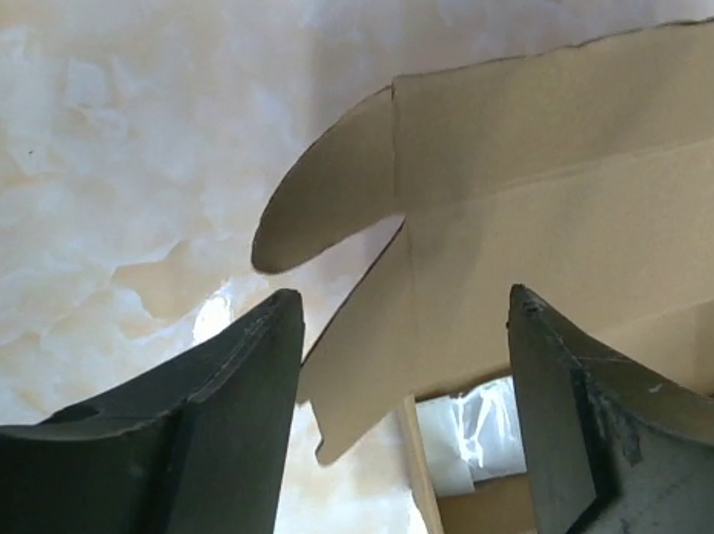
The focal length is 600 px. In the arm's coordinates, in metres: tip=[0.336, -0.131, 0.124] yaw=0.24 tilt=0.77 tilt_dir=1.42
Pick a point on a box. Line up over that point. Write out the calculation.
Box: at (653, 172)
Spot straight below the gripper: (381, 286)
Offset right in the picture ≈ 0.078 m
Offset up in the picture ≈ 0.029 m
Picture right, in the arm's axes = (cos(yaw), sin(yaw)) = (cos(0.24), sin(0.24)) = (0.971, 0.238)
Picture up, in the arm's axes = (-sin(yaw), cos(yaw)) = (-0.238, 0.971)
Move = offset right × picture right + offset up × picture up = 0.078 × (0.971, 0.238) + 0.029 × (-0.238, 0.971) = (0.069, 0.047) m
Target = tip + move = (0.336, -0.131) + (0.069, 0.047) = (0.405, -0.084) m
Length of the move = √(0.069² + 0.047²) = 0.083 m
Already lined up (within 0.02 m)? 0.083 ≥ 0.02, so no
